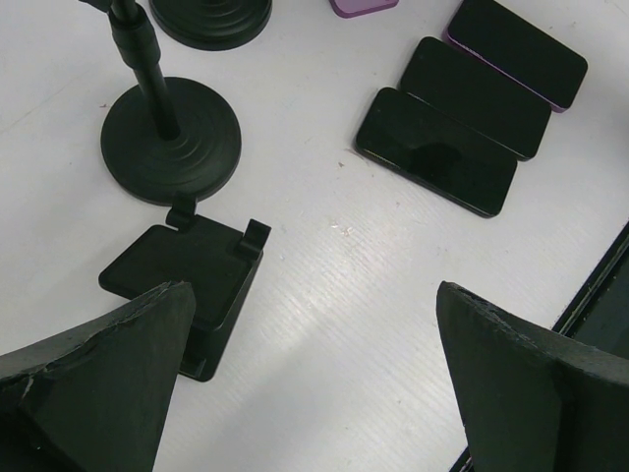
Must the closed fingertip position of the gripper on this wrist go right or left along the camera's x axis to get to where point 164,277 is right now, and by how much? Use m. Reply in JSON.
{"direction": "left", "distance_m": 0.081}

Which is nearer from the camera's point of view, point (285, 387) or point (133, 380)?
point (133, 380)

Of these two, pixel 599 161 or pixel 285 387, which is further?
pixel 599 161

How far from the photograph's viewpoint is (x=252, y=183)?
14.32 inches

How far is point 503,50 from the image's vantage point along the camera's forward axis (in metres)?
0.42

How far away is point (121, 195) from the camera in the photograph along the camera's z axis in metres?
0.35

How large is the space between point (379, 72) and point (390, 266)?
188 millimetres

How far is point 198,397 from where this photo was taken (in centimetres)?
31.8

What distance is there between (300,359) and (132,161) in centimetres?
20.5

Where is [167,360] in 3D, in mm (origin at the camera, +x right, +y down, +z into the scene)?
(-44, 37, 127)

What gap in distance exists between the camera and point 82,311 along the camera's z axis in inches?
12.64

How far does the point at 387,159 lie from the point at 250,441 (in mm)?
255

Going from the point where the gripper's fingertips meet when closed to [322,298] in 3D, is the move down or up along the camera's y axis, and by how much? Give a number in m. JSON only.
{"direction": "down", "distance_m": 0.031}

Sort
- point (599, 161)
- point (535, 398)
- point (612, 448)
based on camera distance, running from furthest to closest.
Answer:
point (599, 161) → point (535, 398) → point (612, 448)

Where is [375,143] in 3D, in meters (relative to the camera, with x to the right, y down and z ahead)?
(0.054, -0.082, 0.379)

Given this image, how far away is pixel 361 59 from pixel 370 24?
0.140 ft

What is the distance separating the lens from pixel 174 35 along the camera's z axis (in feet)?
1.25

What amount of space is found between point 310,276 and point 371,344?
0.07m

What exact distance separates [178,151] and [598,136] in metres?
0.41

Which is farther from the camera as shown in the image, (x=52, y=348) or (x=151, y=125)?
(x=151, y=125)

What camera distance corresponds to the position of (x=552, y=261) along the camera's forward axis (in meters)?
0.39

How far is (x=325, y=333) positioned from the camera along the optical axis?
1.124 ft

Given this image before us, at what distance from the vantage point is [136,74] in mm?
258

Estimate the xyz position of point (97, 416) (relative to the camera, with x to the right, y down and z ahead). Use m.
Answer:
(-0.045, 0.037, 0.087)

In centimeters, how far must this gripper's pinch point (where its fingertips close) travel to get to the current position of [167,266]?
12.2

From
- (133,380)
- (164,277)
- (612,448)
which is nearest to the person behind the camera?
(612,448)

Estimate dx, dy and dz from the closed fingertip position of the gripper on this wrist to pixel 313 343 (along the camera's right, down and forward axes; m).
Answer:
(0.000, 0.066, 0.190)
